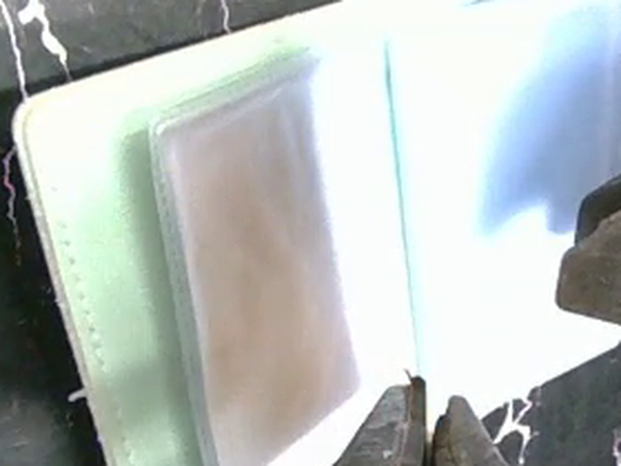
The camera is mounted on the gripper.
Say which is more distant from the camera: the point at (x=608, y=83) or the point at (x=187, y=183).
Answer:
the point at (x=608, y=83)
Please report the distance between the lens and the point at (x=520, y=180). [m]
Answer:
0.214 metres
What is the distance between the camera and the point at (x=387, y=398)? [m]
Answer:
0.135 metres
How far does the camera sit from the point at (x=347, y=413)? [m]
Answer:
0.199 metres
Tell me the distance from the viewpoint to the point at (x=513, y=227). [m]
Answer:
0.217 metres
